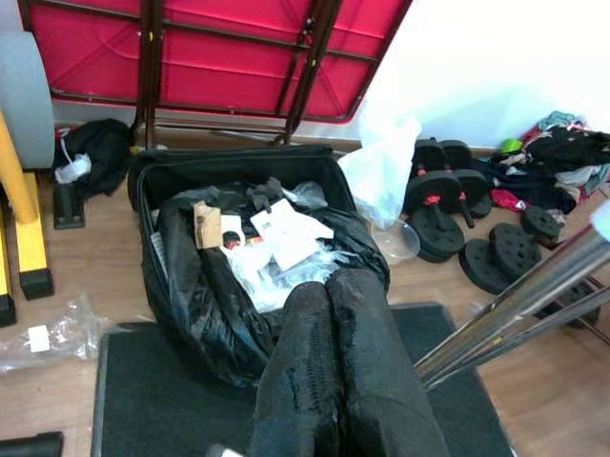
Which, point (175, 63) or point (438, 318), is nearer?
point (175, 63)

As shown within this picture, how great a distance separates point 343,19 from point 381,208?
54.8 centimetres

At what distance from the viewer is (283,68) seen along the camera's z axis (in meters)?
0.985

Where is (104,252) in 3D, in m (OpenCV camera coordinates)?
(-0.472, 0.056, 0.875)

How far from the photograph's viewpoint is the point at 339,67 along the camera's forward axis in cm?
104.6

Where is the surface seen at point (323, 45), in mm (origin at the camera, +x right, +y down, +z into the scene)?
(33, -441, 916)

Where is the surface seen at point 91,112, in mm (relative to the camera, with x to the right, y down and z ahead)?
(-550, -293, 959)

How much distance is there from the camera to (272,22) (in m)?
0.880

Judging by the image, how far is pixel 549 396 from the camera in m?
1.094

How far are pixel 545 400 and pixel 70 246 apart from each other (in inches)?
51.61

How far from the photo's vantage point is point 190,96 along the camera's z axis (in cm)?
95.8

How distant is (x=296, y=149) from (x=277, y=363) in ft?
2.746

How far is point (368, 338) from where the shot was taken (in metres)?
0.069

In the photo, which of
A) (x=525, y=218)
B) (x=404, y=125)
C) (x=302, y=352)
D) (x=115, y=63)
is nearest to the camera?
(x=302, y=352)

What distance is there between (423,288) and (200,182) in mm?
733

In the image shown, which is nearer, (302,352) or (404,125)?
(302,352)

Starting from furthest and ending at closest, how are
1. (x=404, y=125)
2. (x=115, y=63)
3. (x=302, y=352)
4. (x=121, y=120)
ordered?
1. (x=404, y=125)
2. (x=121, y=120)
3. (x=115, y=63)
4. (x=302, y=352)

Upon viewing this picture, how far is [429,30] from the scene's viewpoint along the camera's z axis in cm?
110.0

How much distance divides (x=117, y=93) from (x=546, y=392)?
139.9cm

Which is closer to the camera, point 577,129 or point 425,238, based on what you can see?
point 425,238

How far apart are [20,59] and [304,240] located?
62.7 centimetres

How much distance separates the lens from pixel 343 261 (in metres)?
0.888

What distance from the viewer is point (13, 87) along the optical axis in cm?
67.0
